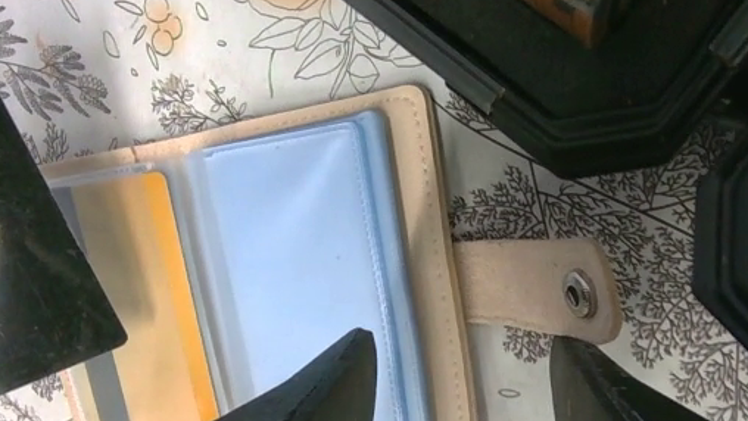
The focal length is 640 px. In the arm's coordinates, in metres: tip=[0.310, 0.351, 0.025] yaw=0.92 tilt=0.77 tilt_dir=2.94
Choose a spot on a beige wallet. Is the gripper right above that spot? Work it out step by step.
Beige wallet: pixel (535, 286)
Going straight down, the gripper lands at: (492, 320)
Offset right in the picture ≈ 0.011 m
Offset up in the picture ≈ 0.010 m
Picture right, in the arm's axes = (cos(yaw), sin(yaw)) = (cos(0.92), sin(0.92)) = (0.606, 0.796)
Picture up, in the arm's axes = (-sin(yaw), cos(yaw)) = (-0.796, 0.606)
Move = offset right × picture right + offset up × picture up = 0.011 × (0.606, 0.796) + 0.010 × (-0.796, 0.606) = (-0.001, 0.015) m
Target = tip + move = (0.310, 0.351) + (-0.001, 0.015) = (0.309, 0.366) m
Distance to move = √((-0.001)² + 0.015²) = 0.015 m
Lined up (within 0.02 m)? 0.015 < 0.02, so yes
